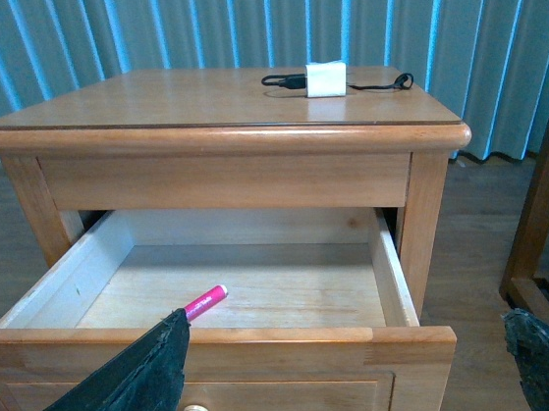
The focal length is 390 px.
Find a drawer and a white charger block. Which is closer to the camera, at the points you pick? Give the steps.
Drawer: pixel (314, 364), depth: about 26.9 cm
White charger block: pixel (325, 77), depth: about 45.9 cm
Compare the depths: 26.9 < 45.9
Answer: drawer
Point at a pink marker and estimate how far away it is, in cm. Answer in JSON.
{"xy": [212, 297], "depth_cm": 44.9}
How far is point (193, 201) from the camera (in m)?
0.407
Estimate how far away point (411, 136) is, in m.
0.363
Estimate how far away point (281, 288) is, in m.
0.470
